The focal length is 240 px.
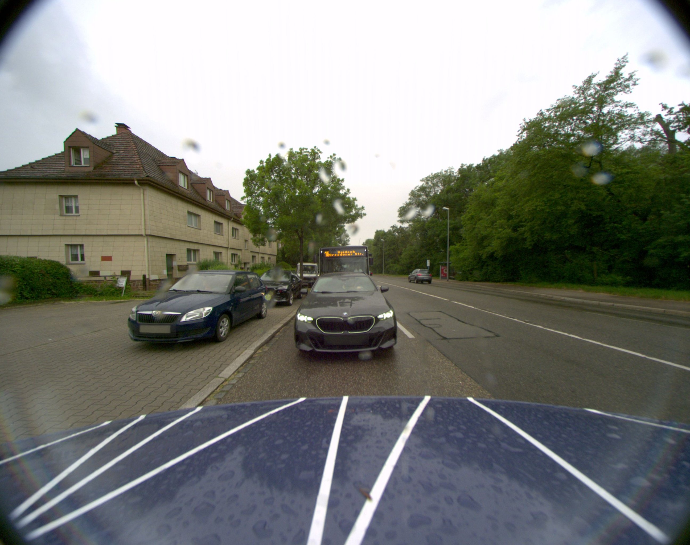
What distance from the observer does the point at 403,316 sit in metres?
8.79

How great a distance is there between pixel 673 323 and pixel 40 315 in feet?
69.8

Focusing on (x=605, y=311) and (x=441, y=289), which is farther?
(x=441, y=289)

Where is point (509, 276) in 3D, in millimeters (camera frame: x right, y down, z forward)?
(17391, 155, 25816)

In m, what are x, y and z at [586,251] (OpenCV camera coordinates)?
(16.54, -1.65, 16.71)

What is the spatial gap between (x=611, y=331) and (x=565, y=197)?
39.3ft

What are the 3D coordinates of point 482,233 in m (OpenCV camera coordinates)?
(13.38, -4.09, 23.86)

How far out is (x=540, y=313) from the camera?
8.93 meters

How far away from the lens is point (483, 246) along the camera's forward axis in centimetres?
3000

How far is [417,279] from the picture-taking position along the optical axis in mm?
27876

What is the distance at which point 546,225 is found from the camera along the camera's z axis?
612 inches

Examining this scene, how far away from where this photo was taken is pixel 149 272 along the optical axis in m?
13.6

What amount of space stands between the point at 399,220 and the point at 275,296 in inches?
1927

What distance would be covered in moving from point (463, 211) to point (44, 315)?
5085cm

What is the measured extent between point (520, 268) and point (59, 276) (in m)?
33.8

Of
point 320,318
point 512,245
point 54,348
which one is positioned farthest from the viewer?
point 512,245

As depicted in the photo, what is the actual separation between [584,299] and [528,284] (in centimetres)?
1054

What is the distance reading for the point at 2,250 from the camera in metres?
13.3

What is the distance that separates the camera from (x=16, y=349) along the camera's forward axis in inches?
195

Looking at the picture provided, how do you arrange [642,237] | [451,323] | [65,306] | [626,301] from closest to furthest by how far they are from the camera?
[451,323] < [65,306] < [626,301] < [642,237]

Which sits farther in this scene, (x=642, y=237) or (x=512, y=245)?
(x=512, y=245)

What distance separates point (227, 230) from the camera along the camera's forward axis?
22828mm

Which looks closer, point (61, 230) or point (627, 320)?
point (627, 320)
